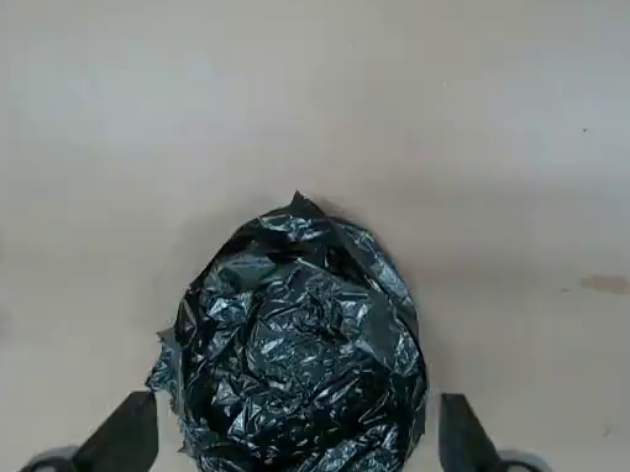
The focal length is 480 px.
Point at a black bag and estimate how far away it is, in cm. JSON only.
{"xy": [290, 368], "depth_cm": 59.8}
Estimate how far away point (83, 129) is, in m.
0.55
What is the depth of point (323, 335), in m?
0.59
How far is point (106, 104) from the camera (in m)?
0.54
